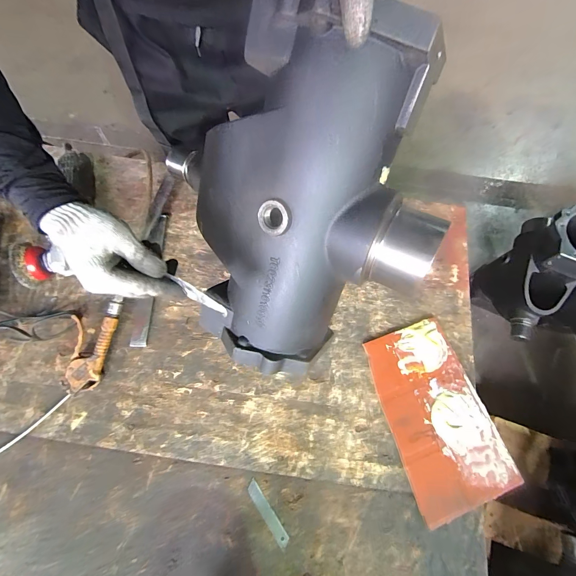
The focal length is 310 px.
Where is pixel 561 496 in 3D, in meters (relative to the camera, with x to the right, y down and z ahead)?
(0.694, 0.529, 0.777)

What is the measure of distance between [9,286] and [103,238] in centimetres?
44.3

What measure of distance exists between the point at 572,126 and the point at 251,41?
76.71 inches

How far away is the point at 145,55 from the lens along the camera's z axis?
45.6cm

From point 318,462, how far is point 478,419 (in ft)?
0.930

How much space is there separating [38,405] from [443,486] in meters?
0.681

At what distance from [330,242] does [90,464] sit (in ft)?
1.702

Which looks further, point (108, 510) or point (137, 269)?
point (108, 510)

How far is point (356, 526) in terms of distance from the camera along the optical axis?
47.0cm

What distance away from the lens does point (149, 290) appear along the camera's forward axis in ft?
1.078

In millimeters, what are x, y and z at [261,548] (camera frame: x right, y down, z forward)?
(-40, 392, 460)

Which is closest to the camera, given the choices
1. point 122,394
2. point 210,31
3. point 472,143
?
point 210,31

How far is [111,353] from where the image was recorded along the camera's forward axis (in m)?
0.547

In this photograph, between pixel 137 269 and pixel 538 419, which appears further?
pixel 538 419

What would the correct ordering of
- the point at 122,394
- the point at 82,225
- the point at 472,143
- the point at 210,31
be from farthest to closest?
the point at 472,143
the point at 122,394
the point at 210,31
the point at 82,225

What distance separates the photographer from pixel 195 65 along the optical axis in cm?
48.5

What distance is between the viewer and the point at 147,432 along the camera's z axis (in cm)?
51.1

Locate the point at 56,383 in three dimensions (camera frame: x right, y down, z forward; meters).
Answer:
(-0.404, 0.168, 0.536)

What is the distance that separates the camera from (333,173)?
323 millimetres

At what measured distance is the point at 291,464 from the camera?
19.60 inches

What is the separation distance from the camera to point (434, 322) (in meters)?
0.589

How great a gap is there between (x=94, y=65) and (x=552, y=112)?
2.277m

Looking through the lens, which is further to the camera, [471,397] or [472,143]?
[472,143]
